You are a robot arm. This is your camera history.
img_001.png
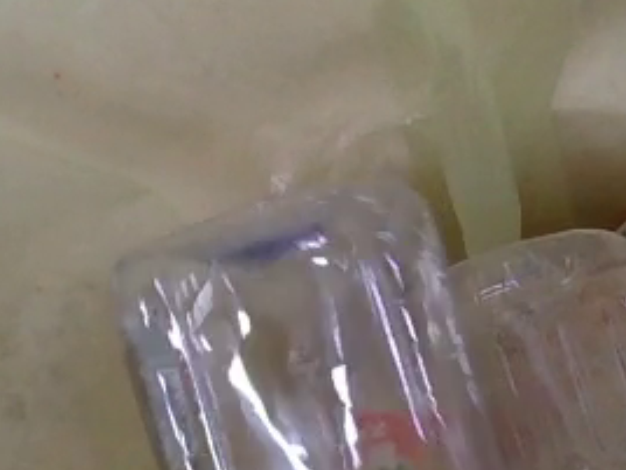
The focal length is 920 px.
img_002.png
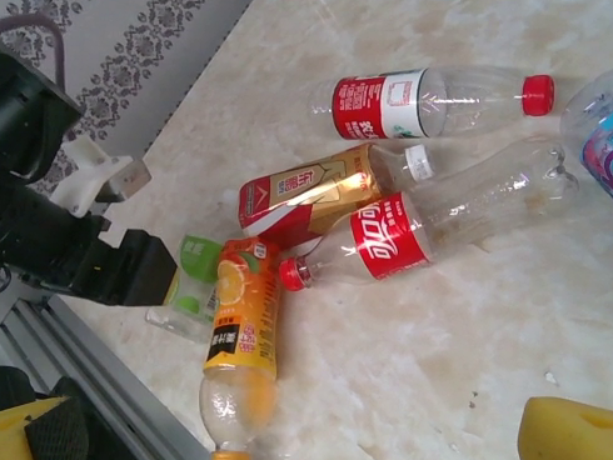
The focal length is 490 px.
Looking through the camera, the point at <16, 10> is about 62.4cm away.
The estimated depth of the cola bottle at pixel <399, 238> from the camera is 37.6cm.
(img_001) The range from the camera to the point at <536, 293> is 21.3cm.
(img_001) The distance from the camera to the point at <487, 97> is 23.7cm.
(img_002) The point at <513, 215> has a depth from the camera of 37.4cm.
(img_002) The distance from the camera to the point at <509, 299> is 36.8cm.
